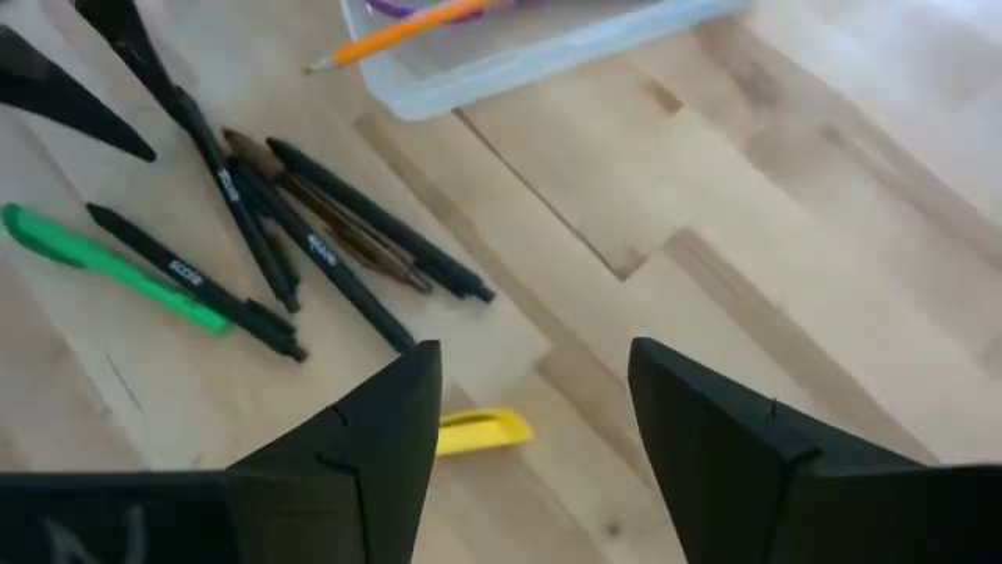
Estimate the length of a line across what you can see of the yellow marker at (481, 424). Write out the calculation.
Actual size ≈ 1.7 cm
Edges: (479, 410), (485, 448)
Size in the image = √((485 − 479)² + (448 − 410)²) = 38 px
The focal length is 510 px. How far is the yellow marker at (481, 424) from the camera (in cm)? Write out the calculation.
Depth = focal length × actual size ÷ size in the image = 510 × 1.7 ÷ 38 = 22.8 cm
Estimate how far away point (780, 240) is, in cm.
23.9
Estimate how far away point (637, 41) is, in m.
0.266
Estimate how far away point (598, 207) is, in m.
0.249
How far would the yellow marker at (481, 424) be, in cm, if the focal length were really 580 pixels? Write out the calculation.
Depth = focal length × actual size ÷ size in the image = 580 × 1.7 ÷ 38 = 25.9 cm
